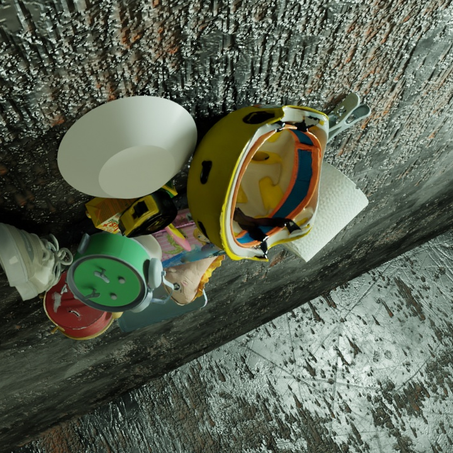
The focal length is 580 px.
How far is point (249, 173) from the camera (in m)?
0.72
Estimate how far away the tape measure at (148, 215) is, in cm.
80.9
